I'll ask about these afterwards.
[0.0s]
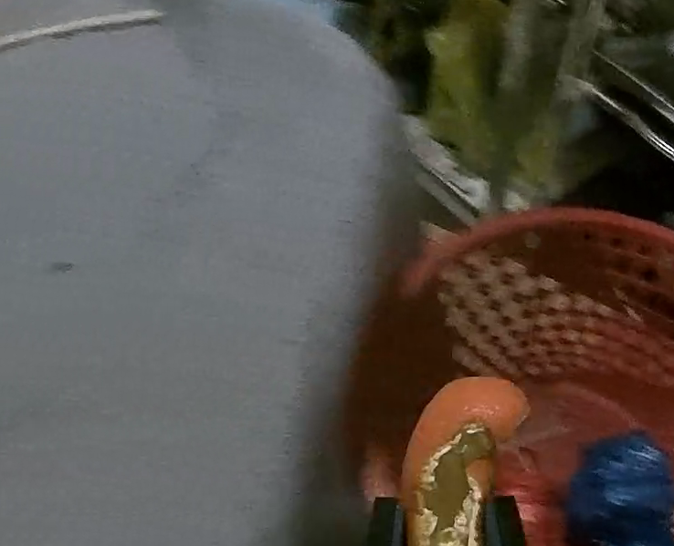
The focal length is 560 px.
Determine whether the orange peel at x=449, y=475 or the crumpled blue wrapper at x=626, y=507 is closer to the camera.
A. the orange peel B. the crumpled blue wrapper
A
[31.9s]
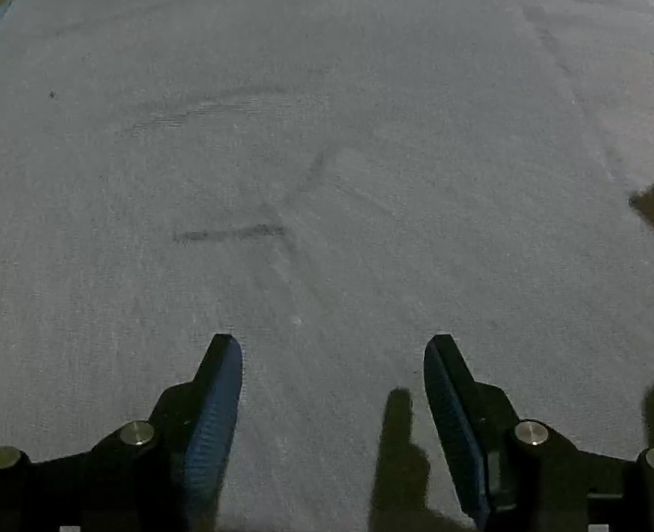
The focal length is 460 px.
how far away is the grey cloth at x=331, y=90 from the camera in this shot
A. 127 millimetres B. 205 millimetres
B
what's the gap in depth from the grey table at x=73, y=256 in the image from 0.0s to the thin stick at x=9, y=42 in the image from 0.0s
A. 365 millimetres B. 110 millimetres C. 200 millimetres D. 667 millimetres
C
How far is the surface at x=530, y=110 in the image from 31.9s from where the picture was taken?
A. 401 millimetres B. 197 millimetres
B
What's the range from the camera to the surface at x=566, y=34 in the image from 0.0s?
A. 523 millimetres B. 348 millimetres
A
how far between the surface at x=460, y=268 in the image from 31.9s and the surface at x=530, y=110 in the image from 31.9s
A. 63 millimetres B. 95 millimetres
B
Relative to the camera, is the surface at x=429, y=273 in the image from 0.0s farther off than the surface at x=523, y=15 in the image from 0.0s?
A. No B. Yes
A
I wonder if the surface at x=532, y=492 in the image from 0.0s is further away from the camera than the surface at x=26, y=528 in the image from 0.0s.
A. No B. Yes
B
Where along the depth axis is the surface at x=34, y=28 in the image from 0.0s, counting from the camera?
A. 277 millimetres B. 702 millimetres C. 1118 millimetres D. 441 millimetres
D
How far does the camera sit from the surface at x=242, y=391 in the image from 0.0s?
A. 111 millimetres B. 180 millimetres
B
